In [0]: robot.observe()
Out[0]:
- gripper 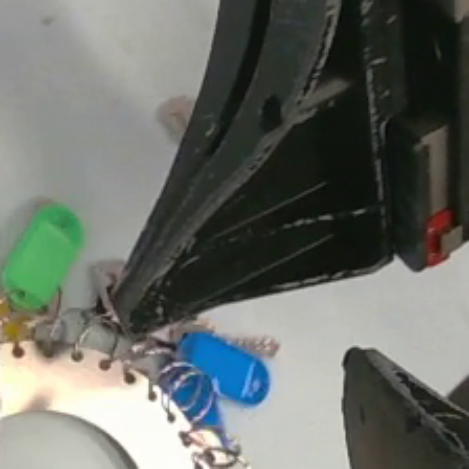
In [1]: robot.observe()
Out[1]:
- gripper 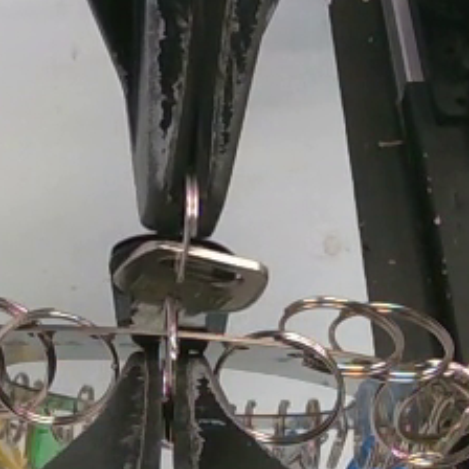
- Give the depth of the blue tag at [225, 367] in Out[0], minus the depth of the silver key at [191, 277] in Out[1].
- 19.7 cm.
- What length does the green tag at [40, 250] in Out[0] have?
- 4.7 cm.
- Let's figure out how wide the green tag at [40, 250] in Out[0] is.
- 2.4 cm.
